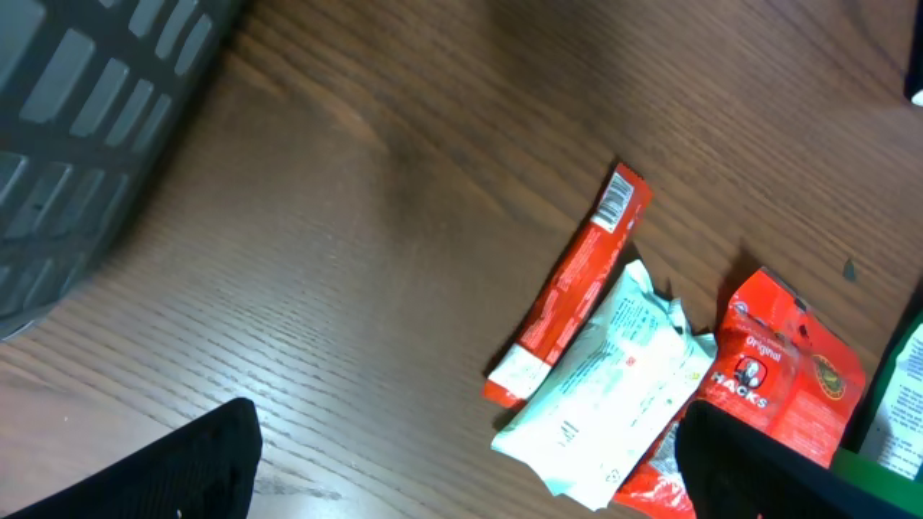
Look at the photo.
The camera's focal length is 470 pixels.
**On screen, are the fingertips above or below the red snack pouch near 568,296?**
Below

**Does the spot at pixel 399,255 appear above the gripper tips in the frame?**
Yes

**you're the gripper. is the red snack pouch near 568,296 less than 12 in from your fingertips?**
Yes

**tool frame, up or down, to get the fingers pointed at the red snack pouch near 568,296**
Down

